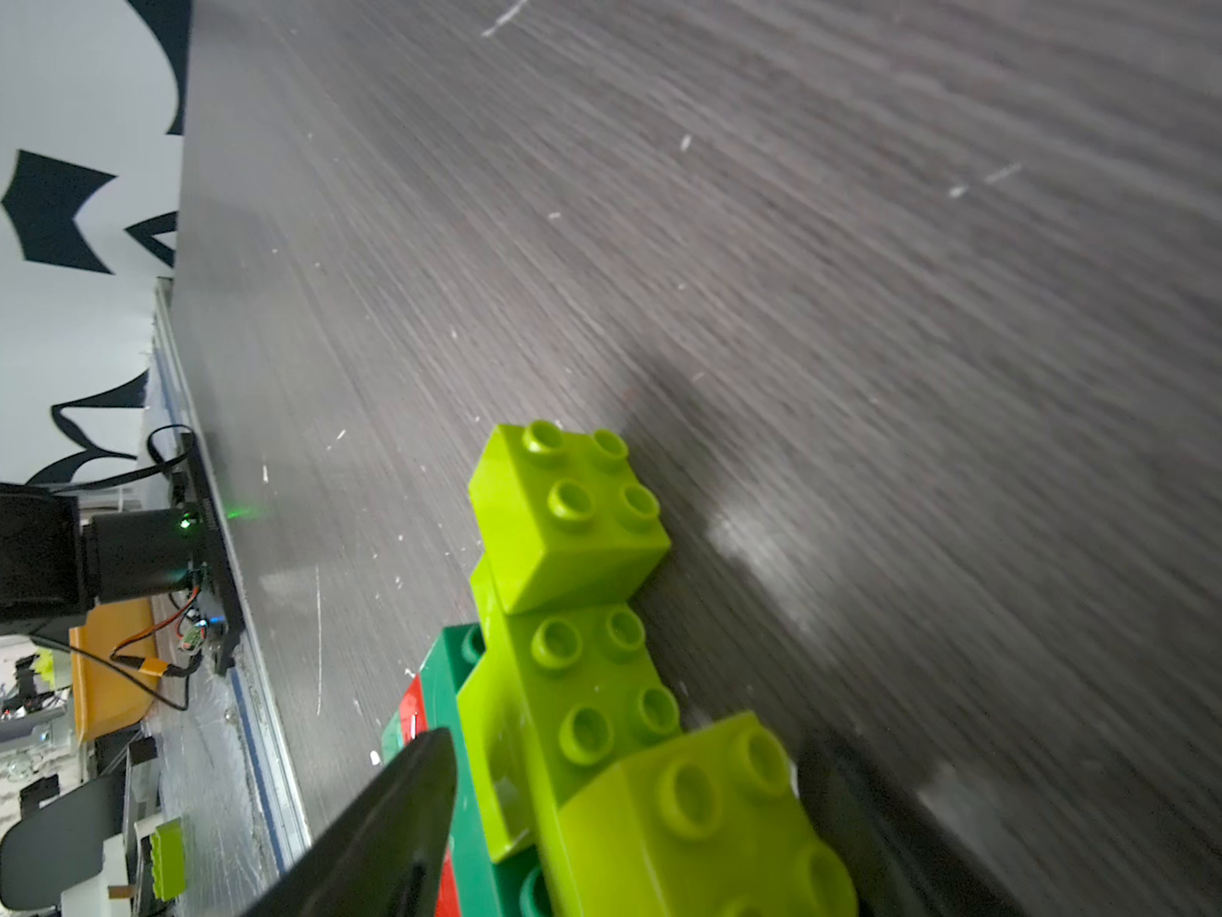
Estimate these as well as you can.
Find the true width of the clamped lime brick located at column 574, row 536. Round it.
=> Roughly 0.04 metres.
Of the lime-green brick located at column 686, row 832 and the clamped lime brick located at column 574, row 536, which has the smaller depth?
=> The lime-green brick is nearer the lens.
